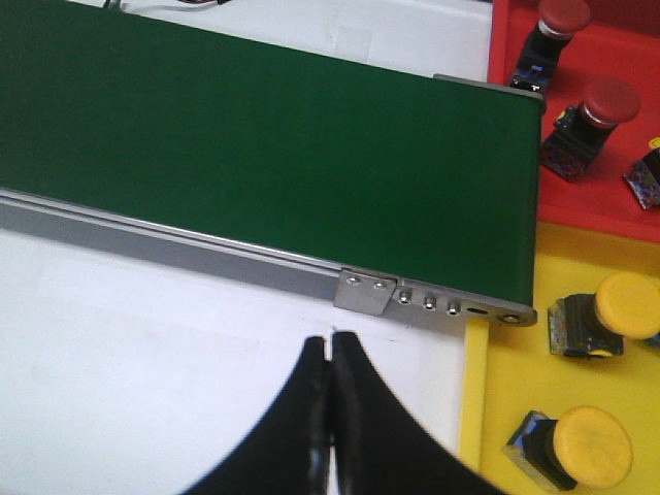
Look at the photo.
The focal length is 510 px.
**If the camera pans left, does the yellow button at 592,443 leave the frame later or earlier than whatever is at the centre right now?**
Earlier

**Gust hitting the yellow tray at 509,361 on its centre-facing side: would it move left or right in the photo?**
Right

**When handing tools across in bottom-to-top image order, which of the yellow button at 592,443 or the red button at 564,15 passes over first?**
The yellow button

